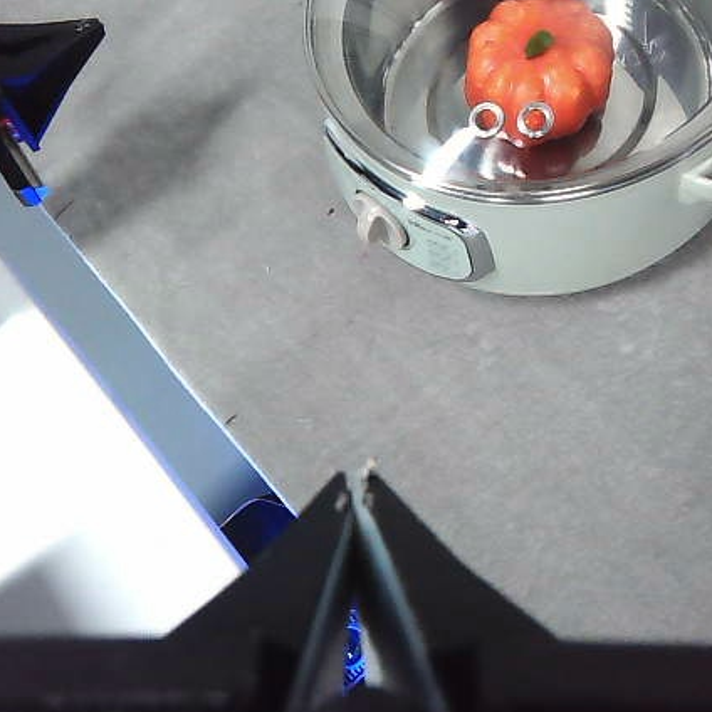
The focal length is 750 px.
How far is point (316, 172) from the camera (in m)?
0.532
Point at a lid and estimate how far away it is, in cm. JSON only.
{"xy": [699, 37], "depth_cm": 43.5}
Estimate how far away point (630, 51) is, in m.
0.470
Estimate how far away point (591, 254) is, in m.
0.392
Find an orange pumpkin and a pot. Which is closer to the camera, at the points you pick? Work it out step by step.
Orange pumpkin: at (541, 49), depth ≈ 39.6 cm
Pot: at (571, 214), depth ≈ 35.4 cm
Depths: 35.4 < 39.6
Answer: pot
